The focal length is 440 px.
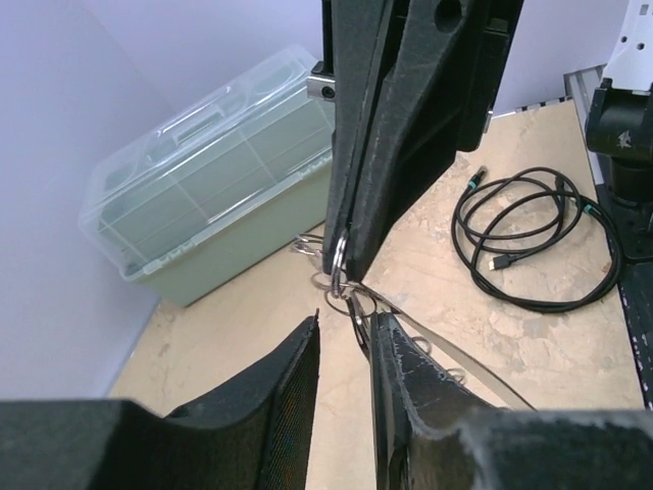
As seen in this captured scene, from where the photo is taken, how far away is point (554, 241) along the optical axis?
478 mm

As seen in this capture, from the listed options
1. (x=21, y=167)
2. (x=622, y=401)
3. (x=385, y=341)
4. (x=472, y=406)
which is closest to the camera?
(x=472, y=406)

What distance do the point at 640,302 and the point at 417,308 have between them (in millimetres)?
238

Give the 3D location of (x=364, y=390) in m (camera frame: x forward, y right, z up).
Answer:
(0.490, 0.044, -0.164)

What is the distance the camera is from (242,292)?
0.711m

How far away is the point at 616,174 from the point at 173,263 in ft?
1.954

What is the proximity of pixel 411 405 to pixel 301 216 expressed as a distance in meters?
0.630

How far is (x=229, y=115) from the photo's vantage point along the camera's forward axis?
24.94 inches

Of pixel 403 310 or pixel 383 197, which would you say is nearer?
pixel 383 197

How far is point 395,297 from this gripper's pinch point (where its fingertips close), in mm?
420

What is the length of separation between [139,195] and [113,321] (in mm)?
258

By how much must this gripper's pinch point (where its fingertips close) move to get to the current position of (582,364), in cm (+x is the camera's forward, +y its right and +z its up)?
(24.6, 23.7, -9.0)

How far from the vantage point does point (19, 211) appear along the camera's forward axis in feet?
2.208

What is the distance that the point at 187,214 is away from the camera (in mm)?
647

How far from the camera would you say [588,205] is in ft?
1.612

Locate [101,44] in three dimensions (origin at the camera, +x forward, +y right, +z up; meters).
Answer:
(0.823, -0.397, 0.356)

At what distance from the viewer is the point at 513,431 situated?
3.2 cm

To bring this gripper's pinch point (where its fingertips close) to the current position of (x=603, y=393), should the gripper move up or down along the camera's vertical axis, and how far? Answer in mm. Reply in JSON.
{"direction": "down", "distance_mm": 110}

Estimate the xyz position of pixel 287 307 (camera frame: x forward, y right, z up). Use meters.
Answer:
(0.638, -0.054, -0.090)

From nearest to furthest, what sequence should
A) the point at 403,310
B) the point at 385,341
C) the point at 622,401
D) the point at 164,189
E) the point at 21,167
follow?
1. the point at 385,341
2. the point at 622,401
3. the point at 403,310
4. the point at 164,189
5. the point at 21,167

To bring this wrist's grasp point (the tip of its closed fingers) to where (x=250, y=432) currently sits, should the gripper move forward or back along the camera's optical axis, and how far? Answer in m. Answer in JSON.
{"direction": "back", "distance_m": 0.085}

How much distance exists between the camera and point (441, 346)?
1.576 feet

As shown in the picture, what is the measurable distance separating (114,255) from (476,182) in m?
0.531

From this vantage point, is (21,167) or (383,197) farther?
(21,167)

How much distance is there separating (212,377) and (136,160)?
0.338 m

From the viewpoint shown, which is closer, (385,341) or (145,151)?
(385,341)

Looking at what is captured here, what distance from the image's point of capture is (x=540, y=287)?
0.467 meters
